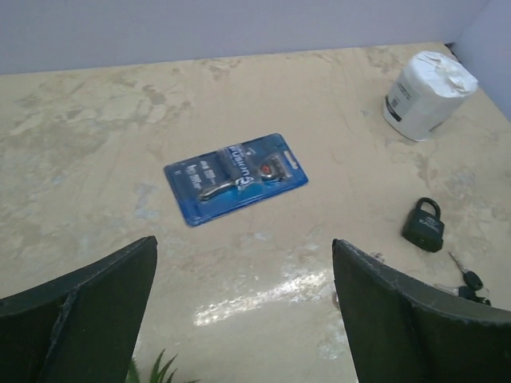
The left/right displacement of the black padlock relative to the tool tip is 24.8 centimeters right.
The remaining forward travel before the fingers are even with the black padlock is 18.1 centimeters.
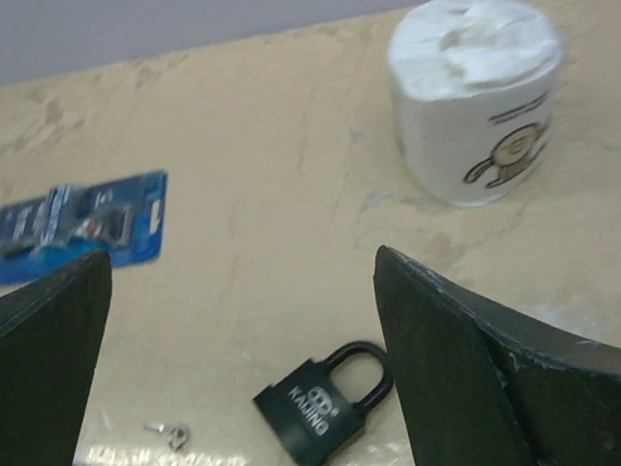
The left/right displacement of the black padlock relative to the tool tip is 4.2 centimeters right.
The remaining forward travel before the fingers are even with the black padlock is 0.6 centimeters.
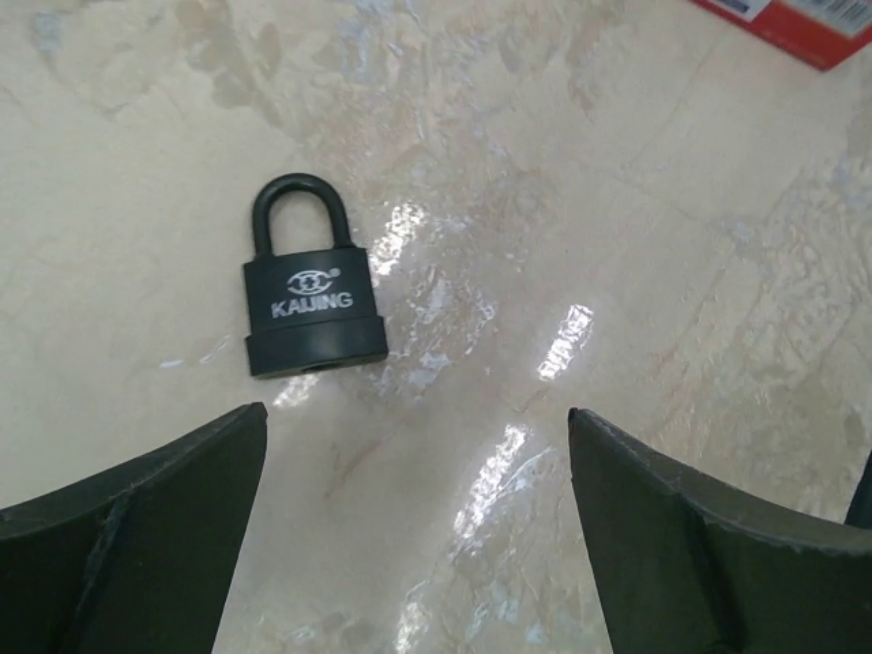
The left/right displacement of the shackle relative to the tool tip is 5.8 centimeters left.
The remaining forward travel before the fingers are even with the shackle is 12.4 centimeters.
